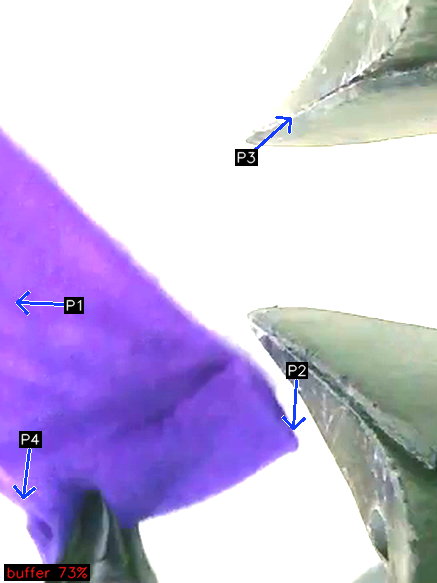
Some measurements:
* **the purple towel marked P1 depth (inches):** 12.4
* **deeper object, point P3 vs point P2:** point P2
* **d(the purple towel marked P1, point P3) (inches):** 9.3
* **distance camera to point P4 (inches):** 14.7
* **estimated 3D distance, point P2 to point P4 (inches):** 6.4
